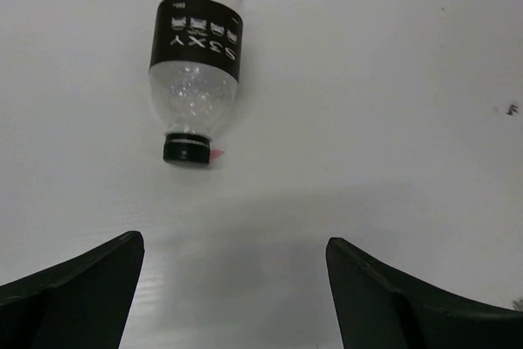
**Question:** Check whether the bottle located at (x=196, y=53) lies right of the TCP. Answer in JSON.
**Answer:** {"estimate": false}

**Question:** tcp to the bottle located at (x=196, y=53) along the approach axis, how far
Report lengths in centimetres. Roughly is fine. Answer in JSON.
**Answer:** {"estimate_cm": 12}

